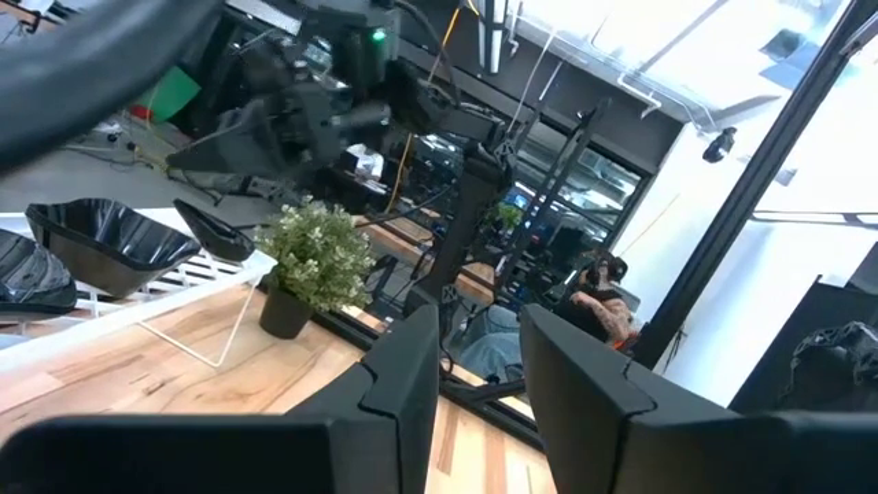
* **depth reading for the small black dish at (x=84, y=220):** 0.367 m
* **true width of the small black dish at (x=84, y=220):** 0.104 m
